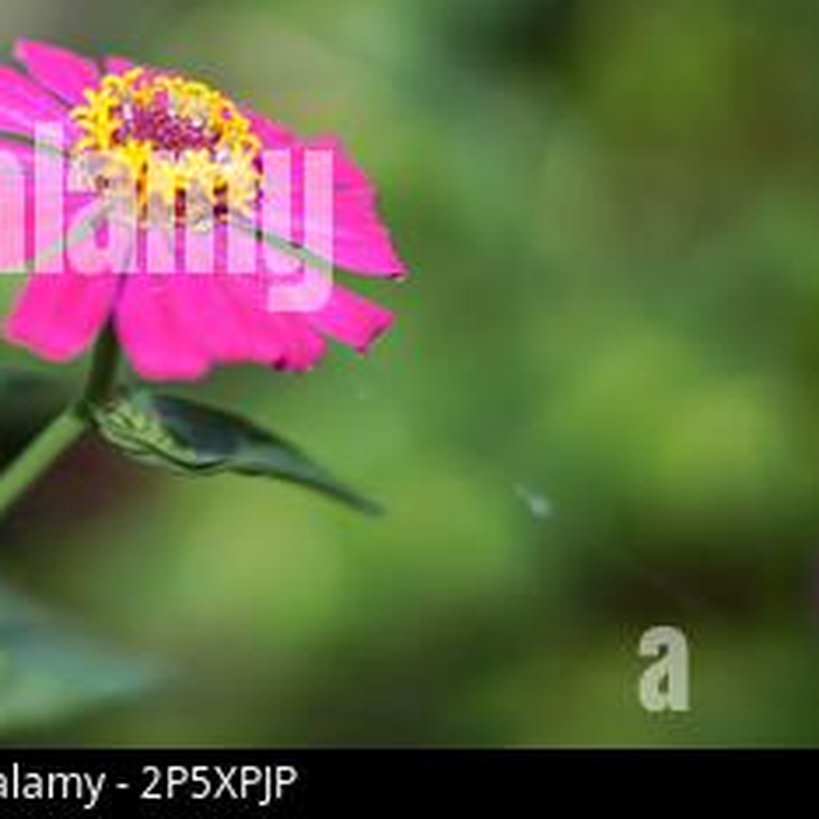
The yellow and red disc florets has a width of 0.8 in.
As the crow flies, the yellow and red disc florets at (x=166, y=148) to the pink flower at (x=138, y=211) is 0.4 in.
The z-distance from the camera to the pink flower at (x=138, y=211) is 12.4 in.
